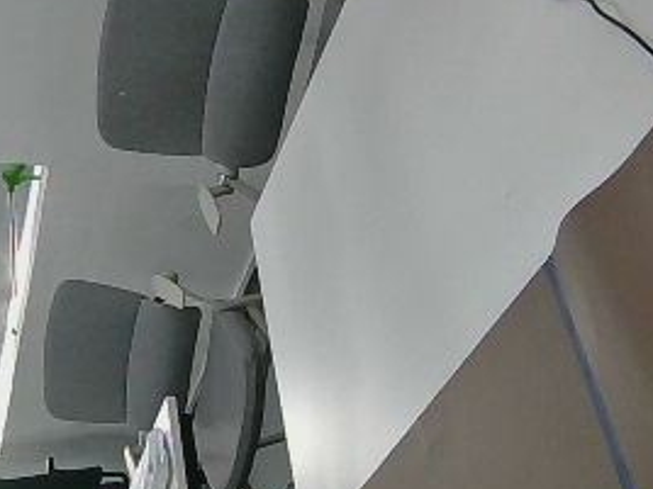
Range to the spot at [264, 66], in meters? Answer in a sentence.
The distance from the camera to the spot at [264, 66] is 2.472 m.
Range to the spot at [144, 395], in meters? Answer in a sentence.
The distance from the camera to the spot at [144, 395] is 3.106 m.
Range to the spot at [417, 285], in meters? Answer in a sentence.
The distance from the camera to the spot at [417, 285] is 1.265 m.
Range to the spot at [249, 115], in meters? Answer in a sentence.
The distance from the camera to the spot at [249, 115] is 2.525 m.
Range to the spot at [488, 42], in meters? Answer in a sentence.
The distance from the camera to the spot at [488, 42] is 1.167 m.
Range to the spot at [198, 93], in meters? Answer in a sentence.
The distance from the camera to the spot at [198, 93] is 2.576 m.
